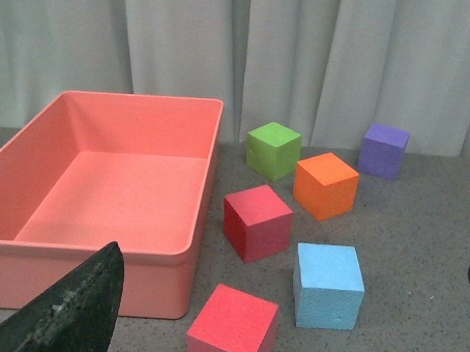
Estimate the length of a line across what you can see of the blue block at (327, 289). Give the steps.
True size ≈ 8.2 cm
Edge pixels: (326, 328), (330, 246)
Size in pixels = sqrt((330 - 326)^2 + (328 - 246)^2) = 82 px
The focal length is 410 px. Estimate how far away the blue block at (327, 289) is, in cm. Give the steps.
Distance = focal length * true size / size in pixels = 410 * 8.2 / 82 = 41.0 cm
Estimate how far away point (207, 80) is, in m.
0.680
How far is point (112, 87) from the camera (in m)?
0.705
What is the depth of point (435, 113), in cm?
67.8
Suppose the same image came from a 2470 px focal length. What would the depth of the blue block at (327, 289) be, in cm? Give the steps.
Distance = focal length * true size / size in pixels = 2470 * 8.2 / 82 = 247.0 cm
